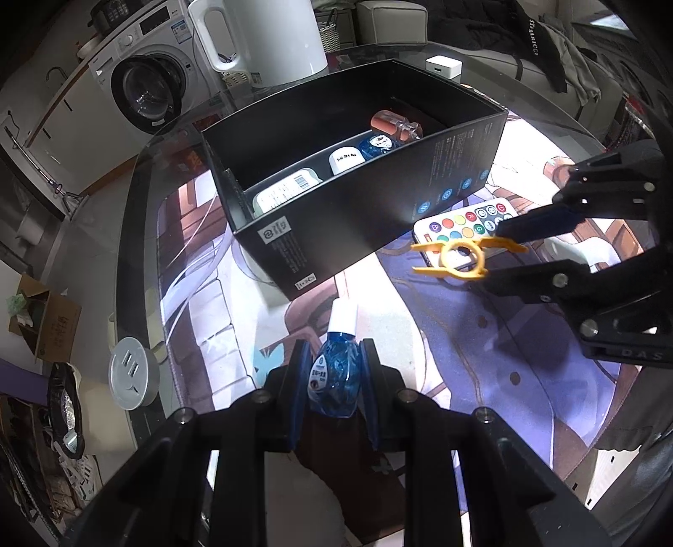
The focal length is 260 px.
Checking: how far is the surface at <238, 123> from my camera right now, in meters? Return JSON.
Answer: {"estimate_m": 0.153}
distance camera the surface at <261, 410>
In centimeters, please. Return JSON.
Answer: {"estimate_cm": 7.1}
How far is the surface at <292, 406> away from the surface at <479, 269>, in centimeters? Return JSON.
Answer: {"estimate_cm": 11.6}
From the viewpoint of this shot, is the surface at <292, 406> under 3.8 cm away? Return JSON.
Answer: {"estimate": false}
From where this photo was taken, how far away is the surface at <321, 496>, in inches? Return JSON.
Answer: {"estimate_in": 4.1}
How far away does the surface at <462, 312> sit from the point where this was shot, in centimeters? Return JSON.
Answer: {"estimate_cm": 13.9}
